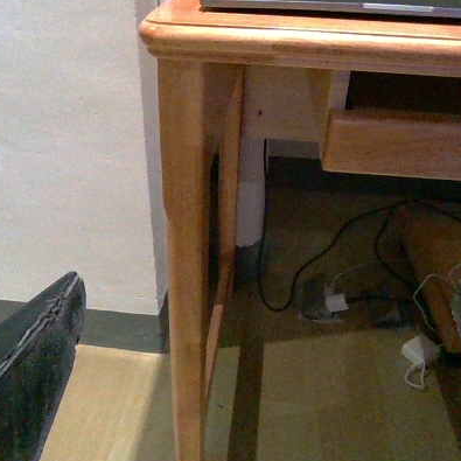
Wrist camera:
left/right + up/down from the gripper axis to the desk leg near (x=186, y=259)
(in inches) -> Go 1.9 inches left and 8.2 inches down.
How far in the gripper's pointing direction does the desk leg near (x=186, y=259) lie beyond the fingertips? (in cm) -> Around 28.1 centimeters to go.
